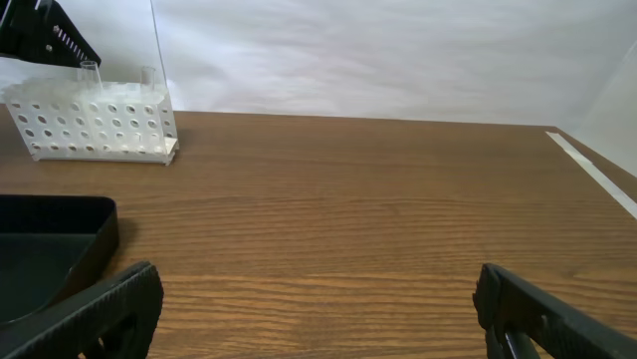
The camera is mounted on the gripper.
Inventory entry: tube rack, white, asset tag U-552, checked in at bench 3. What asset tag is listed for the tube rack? The tube rack's asset tag is U-552.
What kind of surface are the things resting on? They are on a brown tabletop with a wood-grain look.
Pixel (170, 334) is less than 0.5 m from camera, true? (yes/no) Yes
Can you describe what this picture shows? A robot's gripper jaws reach over a mostly empty table, with a dark open container at the left and, behind it, a white perforated rack holding clear tubes with a black device above it.
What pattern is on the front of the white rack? Rows of round holes
Taking depth into account, what's the distance between the tray at (41, 248) and pixel (90, 340)? A straight line from the tray at (41, 248) to pixel (90, 340) would be 0.317 m long.
